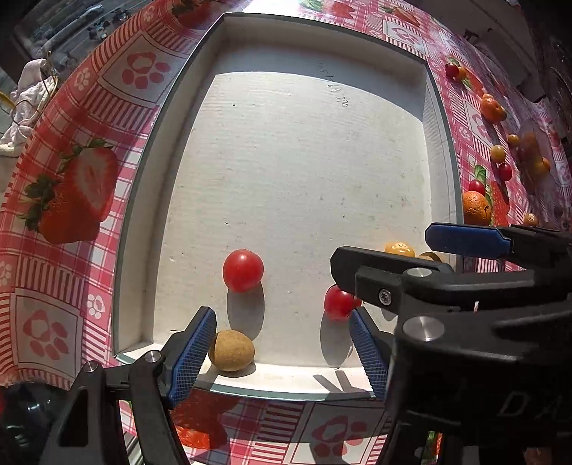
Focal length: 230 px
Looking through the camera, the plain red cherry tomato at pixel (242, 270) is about 4.7 in away.
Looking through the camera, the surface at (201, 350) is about 3.4 in away.
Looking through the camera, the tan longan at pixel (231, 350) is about 4.3 in away.
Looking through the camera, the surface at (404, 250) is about 5.3 in away.
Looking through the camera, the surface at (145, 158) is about 4.4 in away.
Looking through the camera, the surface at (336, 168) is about 6.1 in away.
